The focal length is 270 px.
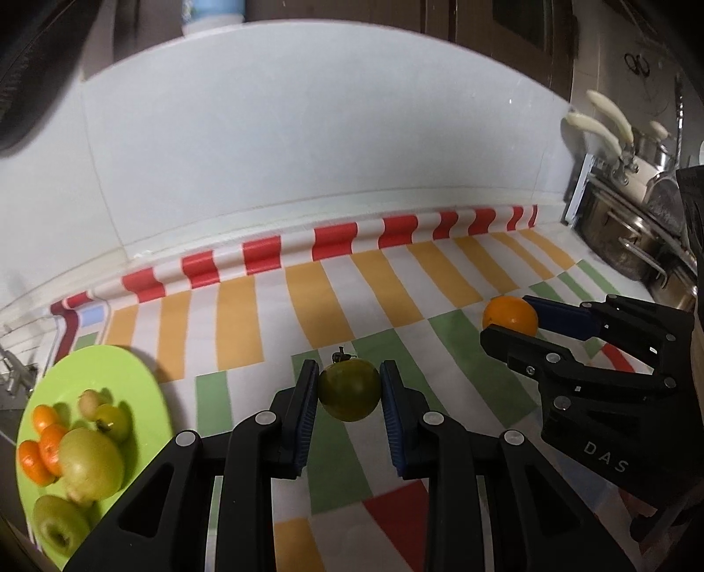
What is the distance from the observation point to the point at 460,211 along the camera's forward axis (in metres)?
0.303

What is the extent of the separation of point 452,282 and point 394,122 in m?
0.176

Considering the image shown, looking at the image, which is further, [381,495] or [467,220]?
[467,220]

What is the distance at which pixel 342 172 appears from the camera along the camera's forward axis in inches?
9.94

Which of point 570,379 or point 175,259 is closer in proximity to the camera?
point 570,379

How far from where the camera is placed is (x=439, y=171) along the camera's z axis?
0.286 meters

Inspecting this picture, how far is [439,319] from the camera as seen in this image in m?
0.227

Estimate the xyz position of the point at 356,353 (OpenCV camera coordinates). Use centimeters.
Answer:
(0.6, 4.1, 20.1)

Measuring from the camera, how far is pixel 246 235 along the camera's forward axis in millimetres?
246

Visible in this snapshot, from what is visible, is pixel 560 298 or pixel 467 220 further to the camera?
pixel 467 220

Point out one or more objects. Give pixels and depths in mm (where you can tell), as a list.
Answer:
- dark green fruit (349, 389): 105 mm
- large pale green fruit (89, 461)
- white tiled wall (307, 141): 218 mm
- orange (510, 315): 133 mm
- lime-green plate (118, 374)
- striped cloth (317, 303): 239 mm

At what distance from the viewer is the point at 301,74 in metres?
0.170

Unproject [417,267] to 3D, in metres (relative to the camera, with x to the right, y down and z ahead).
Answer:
(0.073, -0.033, 0.280)

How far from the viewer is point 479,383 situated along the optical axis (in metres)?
0.180

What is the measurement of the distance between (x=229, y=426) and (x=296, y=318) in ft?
0.346

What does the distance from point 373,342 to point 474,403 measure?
9.1cm

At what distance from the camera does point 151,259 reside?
0.220 metres

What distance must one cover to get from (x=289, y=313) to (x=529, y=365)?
18.5 cm
